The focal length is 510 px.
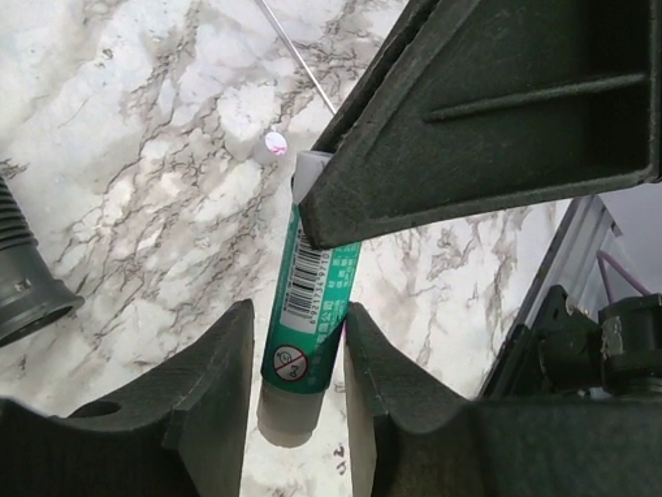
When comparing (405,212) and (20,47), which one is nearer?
(405,212)

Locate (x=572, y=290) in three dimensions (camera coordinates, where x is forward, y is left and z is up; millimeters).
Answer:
(648, -306, -54)

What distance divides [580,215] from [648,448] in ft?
2.486

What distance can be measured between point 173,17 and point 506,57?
34.4 cm

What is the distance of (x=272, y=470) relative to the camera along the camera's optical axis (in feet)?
1.124

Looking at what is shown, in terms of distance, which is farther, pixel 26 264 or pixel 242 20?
pixel 242 20

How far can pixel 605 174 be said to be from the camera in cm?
12.0

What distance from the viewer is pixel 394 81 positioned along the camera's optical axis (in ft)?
0.361

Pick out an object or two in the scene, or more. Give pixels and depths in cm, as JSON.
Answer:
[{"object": "green glue stick", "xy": [315, 302], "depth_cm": 12.4}, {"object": "thin metal rod", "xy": [293, 48], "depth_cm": 45.5}]

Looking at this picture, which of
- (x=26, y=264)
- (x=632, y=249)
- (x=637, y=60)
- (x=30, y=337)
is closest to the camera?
(x=637, y=60)

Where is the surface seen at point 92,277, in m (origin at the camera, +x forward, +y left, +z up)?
(0.304, 0.144, -0.018)

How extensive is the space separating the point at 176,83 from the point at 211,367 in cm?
32.8

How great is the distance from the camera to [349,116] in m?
0.131

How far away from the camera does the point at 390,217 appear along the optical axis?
0.116 m

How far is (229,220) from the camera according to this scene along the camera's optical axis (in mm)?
373

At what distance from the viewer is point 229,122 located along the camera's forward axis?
0.395 metres

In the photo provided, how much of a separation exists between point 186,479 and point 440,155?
85 mm

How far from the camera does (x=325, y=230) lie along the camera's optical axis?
0.366ft
